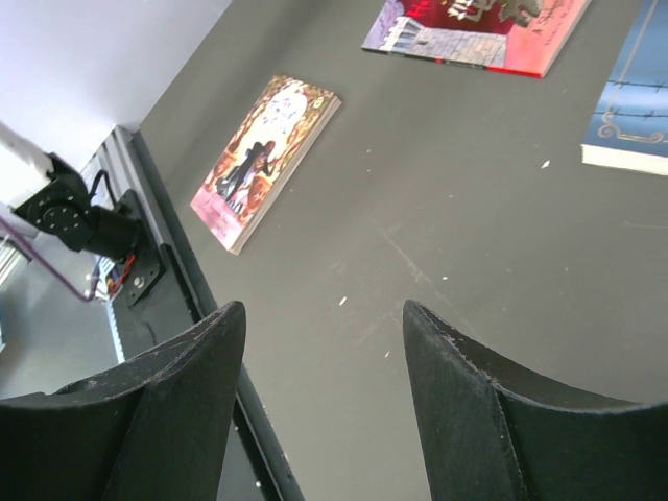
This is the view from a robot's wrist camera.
The Euclidean distance from the gripper fingertips to the cover at <499, 36> is 309 millimeters.
